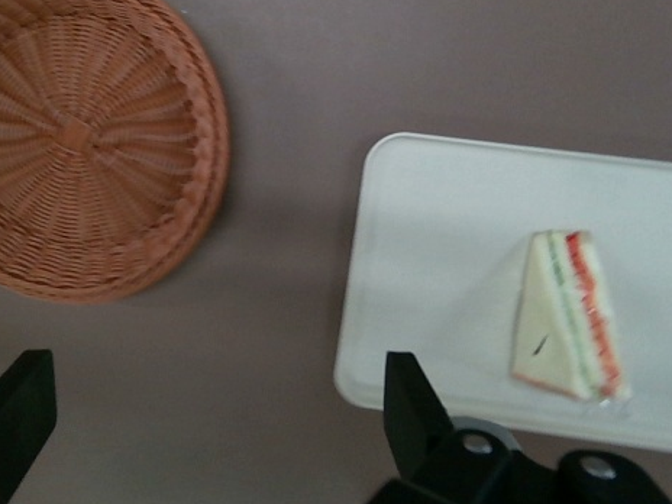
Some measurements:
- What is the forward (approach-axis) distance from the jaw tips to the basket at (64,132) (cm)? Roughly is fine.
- Around 37 cm forward.
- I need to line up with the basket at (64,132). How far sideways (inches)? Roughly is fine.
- About 7 in left.
